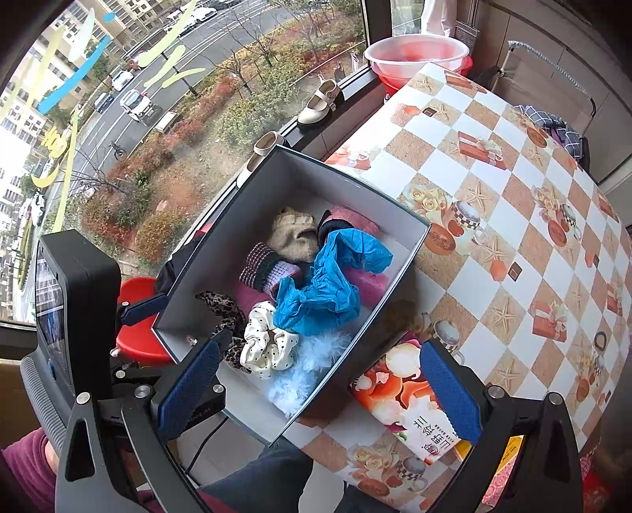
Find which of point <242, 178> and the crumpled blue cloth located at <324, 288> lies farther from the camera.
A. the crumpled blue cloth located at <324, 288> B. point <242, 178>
B
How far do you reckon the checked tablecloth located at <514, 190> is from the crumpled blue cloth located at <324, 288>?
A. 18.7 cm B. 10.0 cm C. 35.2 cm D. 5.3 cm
C
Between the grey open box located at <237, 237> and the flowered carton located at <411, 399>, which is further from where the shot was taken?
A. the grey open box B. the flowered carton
A
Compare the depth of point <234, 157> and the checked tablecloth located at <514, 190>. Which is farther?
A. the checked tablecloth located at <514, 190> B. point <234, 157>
B
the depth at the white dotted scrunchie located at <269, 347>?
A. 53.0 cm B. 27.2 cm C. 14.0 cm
B
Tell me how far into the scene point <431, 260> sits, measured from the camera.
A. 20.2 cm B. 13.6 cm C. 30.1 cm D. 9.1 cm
C
